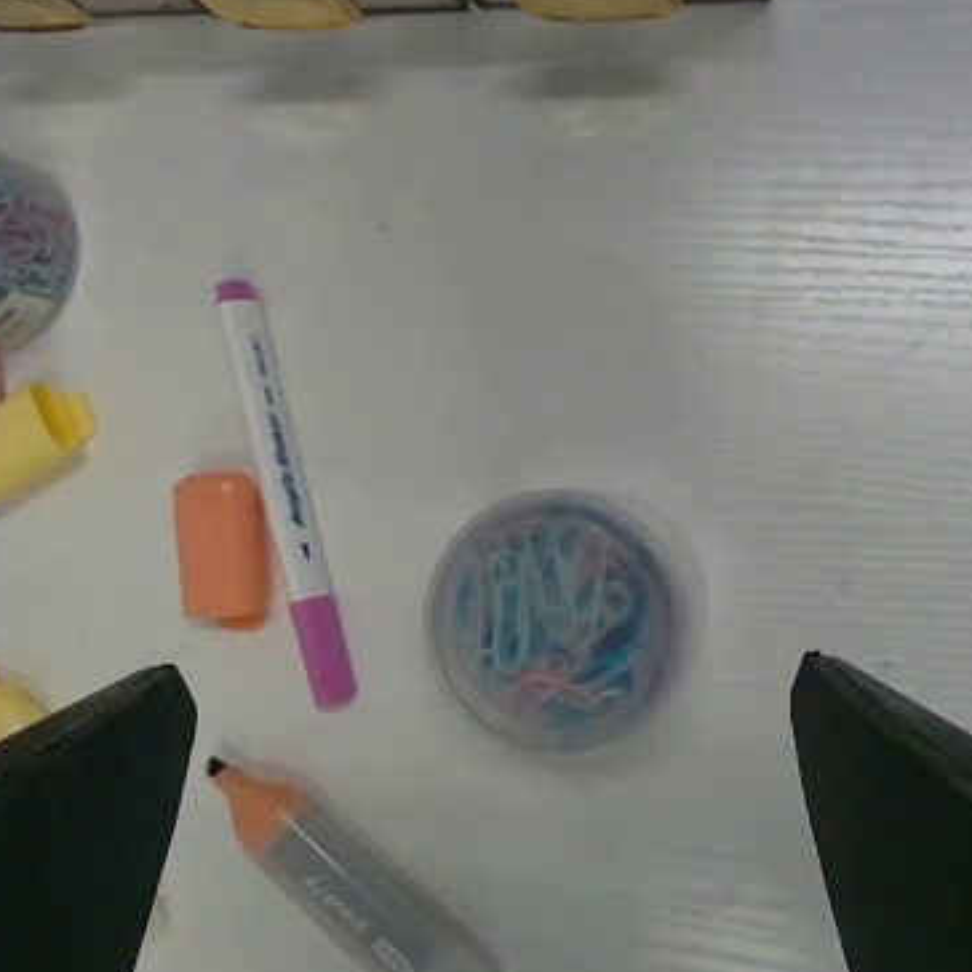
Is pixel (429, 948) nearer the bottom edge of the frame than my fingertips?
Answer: Yes
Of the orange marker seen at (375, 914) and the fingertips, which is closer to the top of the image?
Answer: The fingertips
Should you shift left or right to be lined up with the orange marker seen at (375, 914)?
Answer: Left
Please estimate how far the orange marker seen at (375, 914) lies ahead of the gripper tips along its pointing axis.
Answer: ~3 cm
